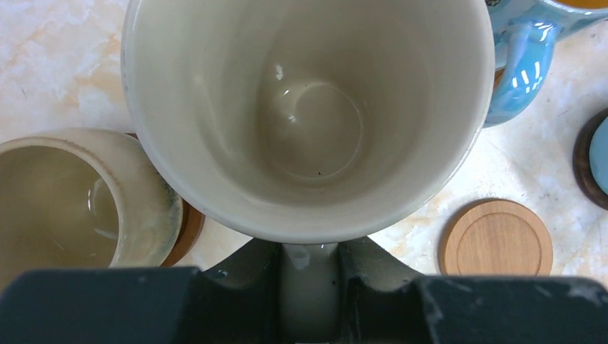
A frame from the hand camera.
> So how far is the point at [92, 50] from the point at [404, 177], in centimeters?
~26.9 cm.
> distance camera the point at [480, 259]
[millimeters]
~254 mm.
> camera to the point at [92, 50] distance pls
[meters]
~0.253 m.
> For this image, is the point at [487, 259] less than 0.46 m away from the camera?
Yes.
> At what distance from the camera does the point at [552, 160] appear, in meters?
~0.258 m.
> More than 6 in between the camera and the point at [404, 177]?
No.
